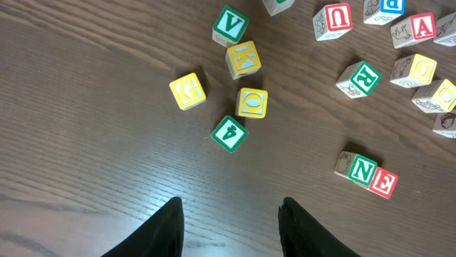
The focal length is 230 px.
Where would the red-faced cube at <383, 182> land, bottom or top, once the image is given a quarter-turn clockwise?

Bottom.

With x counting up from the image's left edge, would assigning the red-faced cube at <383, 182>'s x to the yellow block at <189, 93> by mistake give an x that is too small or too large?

Too large.

